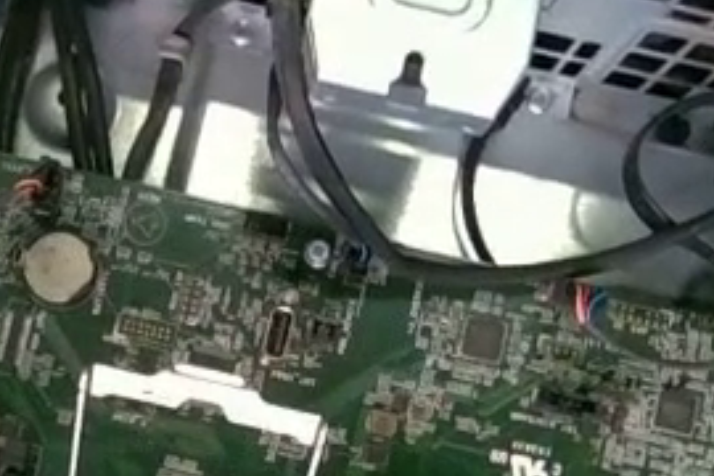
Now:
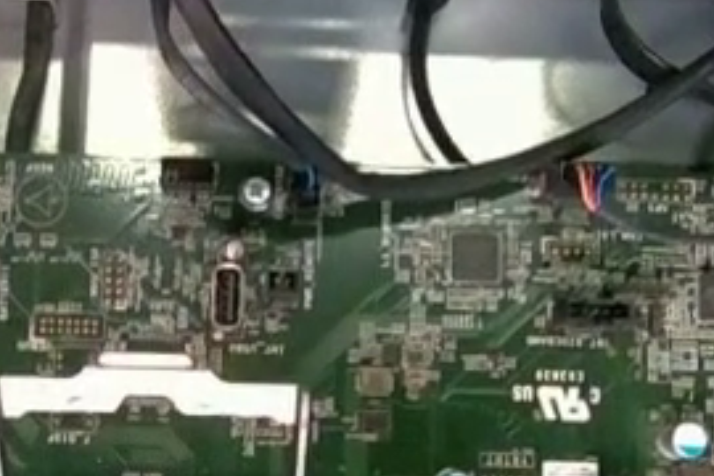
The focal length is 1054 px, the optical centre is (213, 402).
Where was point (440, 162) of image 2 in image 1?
[471, 257]
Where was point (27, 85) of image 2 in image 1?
[149, 126]
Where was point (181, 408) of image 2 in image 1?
[228, 416]
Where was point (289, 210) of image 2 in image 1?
[341, 272]
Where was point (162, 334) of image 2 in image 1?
[220, 351]
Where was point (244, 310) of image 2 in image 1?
[289, 346]
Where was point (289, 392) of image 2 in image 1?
[314, 420]
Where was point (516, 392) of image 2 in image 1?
[494, 455]
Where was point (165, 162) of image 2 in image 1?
[249, 213]
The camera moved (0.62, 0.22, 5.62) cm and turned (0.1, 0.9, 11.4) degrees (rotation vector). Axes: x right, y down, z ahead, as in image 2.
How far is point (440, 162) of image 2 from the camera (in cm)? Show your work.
Match in image 1: (471, 257)
Lens distortion: small
Without the rotation = (471, 257) rotated by (-0.1, -0.9, -11.4) degrees = (420, 213)
Disparity in y = 213 - 162 = 51 px
Pixels from centre = 213 - 402 = -189 px
Depth = (focal length * move down - pixels from centre * move ahead) / disparity = (1054 * 0.22 - (-189) * 5.62) / 51 = (231.88 - (-1062.18)) / 51 = 1294.06 / 51 = 25.4 cm
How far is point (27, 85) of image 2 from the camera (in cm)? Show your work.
Match in image 1: (149, 126)
Lens distortion: small
Without the rotation = (149, 126) rotated by (-0.1, -0.9, -11.4) degrees = (79, 147)
Disparity in y = 147 - 85 = 62 px
Pixels from centre = 147 - 402 = -255 px
Depth = (focal length * move down - pixels from centre * move ahead) / disparity = (1054 * 0.22 - (-255) * 5.62) / 62 = (231.88 - (-1433.1)) / 62 = 1664.98 / 62 = 26.9 cm
